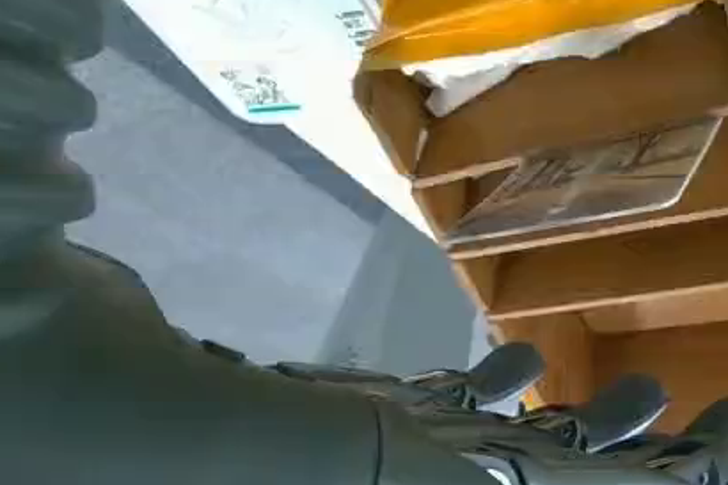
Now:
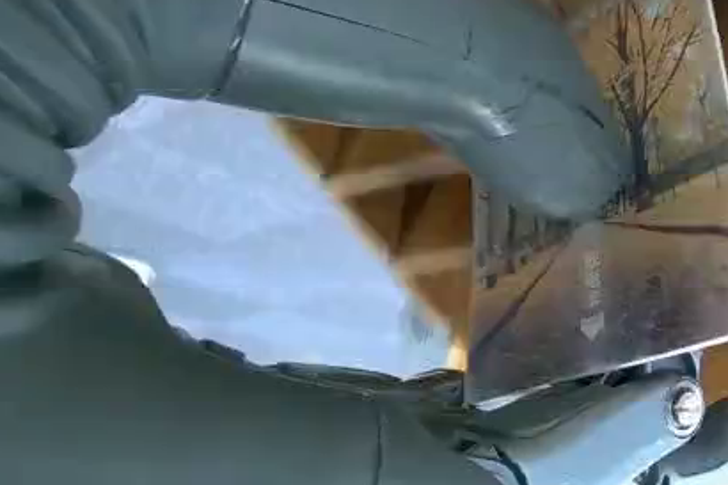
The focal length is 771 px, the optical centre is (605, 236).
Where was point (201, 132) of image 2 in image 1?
[122, 162]
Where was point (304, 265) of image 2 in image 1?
[203, 309]
